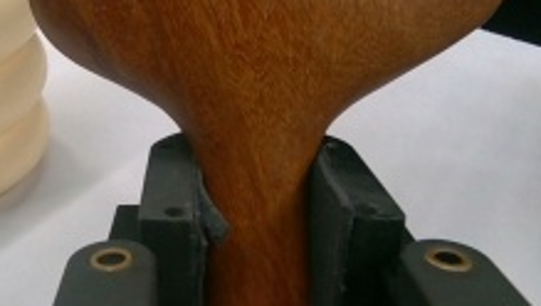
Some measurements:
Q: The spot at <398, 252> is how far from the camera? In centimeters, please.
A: It's about 7.9 centimeters away.
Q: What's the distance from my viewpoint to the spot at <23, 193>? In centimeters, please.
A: Somewhere near 24.1 centimeters.
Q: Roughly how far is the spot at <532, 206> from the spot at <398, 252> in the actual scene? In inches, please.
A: Roughly 10.5 inches.
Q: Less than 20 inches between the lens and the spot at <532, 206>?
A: yes
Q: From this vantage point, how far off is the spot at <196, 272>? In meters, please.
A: Roughly 0.076 meters.
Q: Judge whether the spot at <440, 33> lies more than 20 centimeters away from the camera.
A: no
